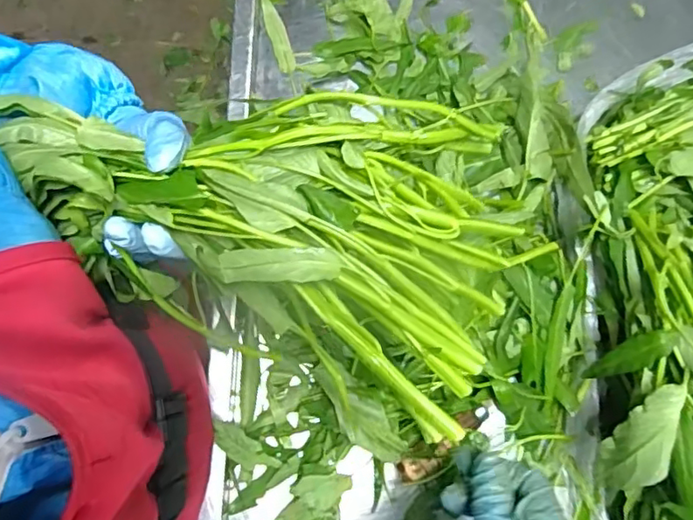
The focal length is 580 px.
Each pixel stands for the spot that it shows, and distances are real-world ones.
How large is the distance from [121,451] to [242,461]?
279 millimetres

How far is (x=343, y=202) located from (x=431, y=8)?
1.246 feet

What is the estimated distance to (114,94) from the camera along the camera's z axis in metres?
0.365

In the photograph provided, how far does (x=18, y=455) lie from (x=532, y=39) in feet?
1.967

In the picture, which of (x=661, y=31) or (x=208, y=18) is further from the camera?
(x=208, y=18)

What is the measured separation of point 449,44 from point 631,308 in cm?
31.2

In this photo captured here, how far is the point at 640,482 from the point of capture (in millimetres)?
434

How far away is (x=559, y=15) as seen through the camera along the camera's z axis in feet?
2.035

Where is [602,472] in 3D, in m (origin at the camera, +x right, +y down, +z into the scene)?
(0.194, 0.162, 0.469)

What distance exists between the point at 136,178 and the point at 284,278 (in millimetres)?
104

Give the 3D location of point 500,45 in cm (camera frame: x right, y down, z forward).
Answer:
(15.9, -22.6, 61.0)

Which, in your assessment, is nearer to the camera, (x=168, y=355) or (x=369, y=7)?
(x=168, y=355)

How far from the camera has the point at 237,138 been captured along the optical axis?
1.077ft

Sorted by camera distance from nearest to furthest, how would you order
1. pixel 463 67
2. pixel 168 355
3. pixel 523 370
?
pixel 168 355
pixel 523 370
pixel 463 67

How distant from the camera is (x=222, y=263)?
0.987 feet

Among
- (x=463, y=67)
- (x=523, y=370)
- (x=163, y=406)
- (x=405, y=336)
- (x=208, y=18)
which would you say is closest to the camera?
(x=405, y=336)

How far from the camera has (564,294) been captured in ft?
1.670

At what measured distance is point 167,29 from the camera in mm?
1359

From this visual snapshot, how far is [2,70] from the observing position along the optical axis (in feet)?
1.083

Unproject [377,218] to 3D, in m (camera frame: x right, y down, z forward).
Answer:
(0.016, -0.024, 0.327)

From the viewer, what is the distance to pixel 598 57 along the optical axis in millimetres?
617

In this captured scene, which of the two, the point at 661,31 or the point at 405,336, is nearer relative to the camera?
the point at 405,336

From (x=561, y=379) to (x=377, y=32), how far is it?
1.251ft
